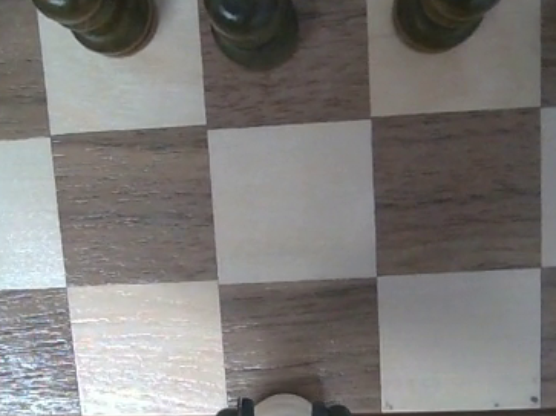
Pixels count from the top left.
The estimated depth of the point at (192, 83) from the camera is 4.4 in.
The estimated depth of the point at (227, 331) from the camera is 4.6 in.
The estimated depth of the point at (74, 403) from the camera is 4.8 in.
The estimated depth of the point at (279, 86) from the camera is 4.4 in.
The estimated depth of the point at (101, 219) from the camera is 4.6 in.
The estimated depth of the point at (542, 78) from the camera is 4.3 in.
